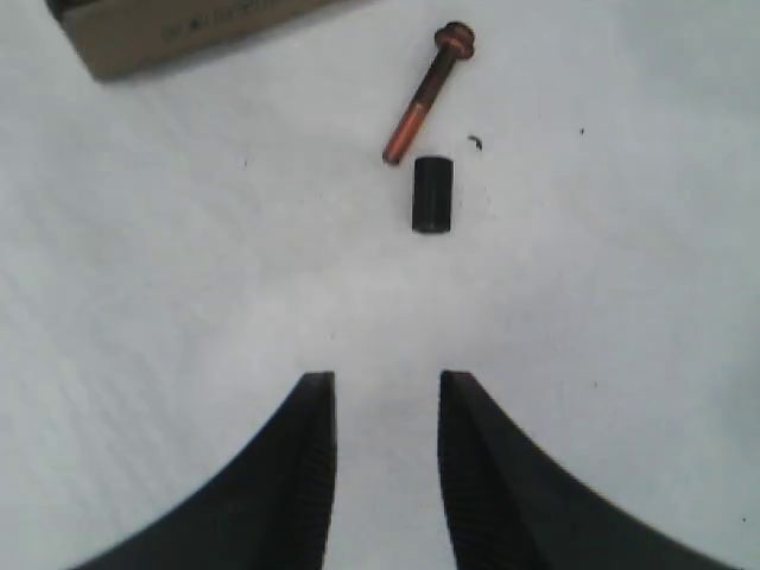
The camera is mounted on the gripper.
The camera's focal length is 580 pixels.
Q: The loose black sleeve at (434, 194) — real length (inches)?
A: Maybe 1.3 in.
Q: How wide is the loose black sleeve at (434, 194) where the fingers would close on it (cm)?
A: roughly 1.7 cm
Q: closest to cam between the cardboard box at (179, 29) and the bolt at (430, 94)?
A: The cardboard box, by the look of it.
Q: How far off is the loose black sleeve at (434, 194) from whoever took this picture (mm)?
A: The loose black sleeve at (434, 194) sits about 252 mm away.
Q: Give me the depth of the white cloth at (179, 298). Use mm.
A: Looks like 237 mm.
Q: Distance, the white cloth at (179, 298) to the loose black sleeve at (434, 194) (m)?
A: It's about 0.114 m.
